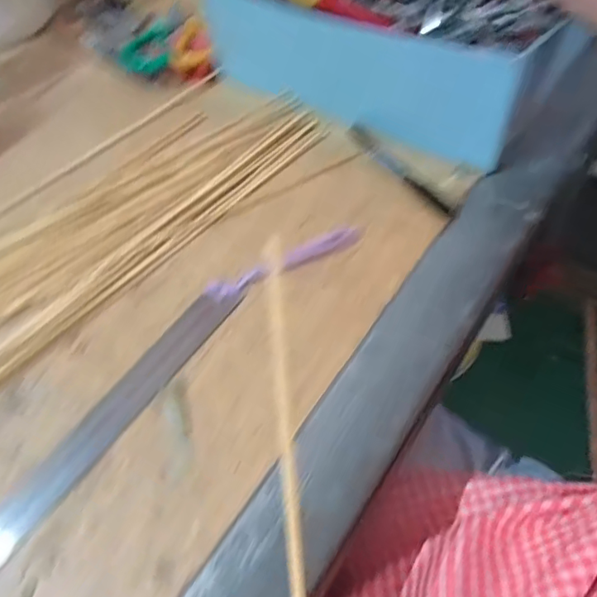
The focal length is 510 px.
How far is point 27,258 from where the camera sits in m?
0.410

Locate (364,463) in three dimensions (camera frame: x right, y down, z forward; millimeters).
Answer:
(39, 99, 307)

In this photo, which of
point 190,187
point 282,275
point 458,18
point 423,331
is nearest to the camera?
point 423,331

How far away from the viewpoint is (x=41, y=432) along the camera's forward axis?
334 millimetres

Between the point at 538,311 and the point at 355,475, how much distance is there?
89.9 centimetres

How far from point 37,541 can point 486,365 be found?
0.911 m

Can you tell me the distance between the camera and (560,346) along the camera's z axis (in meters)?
1.031

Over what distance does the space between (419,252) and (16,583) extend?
33.1 centimetres

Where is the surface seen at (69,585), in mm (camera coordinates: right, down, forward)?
(-126, 158, 282)

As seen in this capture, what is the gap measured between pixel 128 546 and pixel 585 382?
3.145 ft

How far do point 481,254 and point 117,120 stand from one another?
37.9 centimetres

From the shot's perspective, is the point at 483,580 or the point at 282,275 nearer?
the point at 483,580

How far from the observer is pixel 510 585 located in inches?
12.61

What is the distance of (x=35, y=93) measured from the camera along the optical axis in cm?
54.8

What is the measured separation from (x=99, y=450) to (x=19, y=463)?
0.052m

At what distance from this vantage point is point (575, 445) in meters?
0.941

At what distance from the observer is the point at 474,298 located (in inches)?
14.37

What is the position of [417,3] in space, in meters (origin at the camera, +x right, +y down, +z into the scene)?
(0.118, -0.294, 0.510)

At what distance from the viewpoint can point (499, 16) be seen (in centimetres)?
49.2

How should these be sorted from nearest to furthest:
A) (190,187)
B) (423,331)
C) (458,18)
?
(423,331) < (190,187) < (458,18)

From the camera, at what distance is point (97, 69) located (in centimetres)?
56.3

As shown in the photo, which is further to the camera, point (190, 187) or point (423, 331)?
point (190, 187)

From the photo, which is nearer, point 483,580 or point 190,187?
point 483,580
